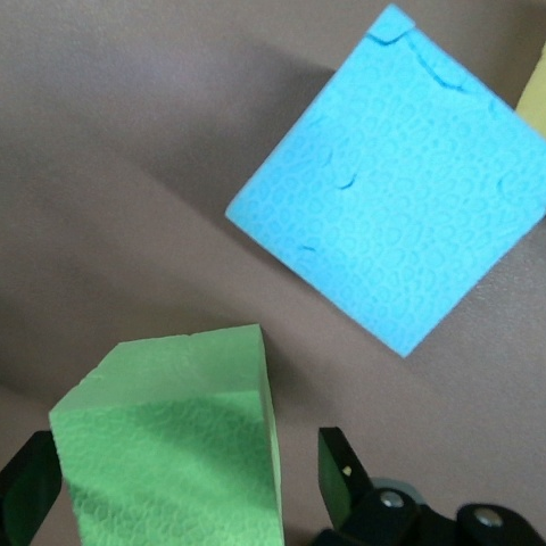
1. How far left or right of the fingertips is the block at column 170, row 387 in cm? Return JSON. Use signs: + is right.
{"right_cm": -0.3}
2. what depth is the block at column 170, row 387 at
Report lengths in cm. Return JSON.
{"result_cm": 12.2}
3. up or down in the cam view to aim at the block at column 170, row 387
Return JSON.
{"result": "up"}
